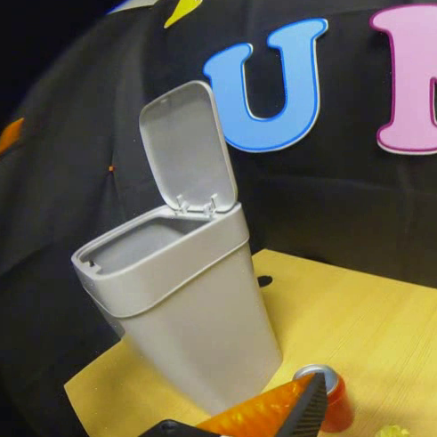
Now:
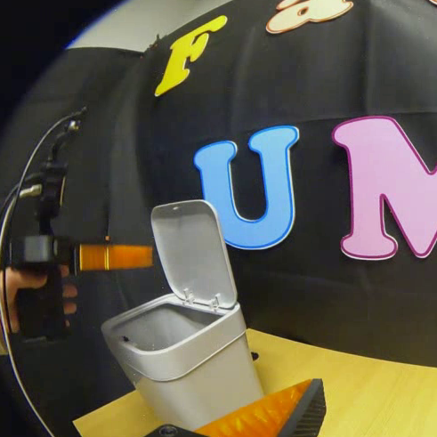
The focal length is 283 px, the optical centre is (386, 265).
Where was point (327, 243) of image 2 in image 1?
[359, 135]
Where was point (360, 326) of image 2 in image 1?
[394, 243]
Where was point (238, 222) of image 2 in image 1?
[250, 123]
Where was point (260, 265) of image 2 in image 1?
[275, 169]
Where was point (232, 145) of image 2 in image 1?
[248, 46]
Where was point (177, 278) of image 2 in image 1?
[169, 184]
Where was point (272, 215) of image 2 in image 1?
[291, 111]
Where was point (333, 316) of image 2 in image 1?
[362, 230]
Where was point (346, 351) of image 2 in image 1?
[375, 274]
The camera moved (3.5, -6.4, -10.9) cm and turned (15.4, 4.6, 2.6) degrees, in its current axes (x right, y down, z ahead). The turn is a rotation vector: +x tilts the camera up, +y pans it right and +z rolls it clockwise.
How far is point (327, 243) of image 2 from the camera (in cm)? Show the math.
In image 1: (359, 135)
Lens distortion: too large to triangulate
Depth by eye: about 58.4 cm
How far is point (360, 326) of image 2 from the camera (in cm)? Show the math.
In image 1: (394, 243)
Lens distortion: too large to triangulate
Depth by eye: about 64.8 cm
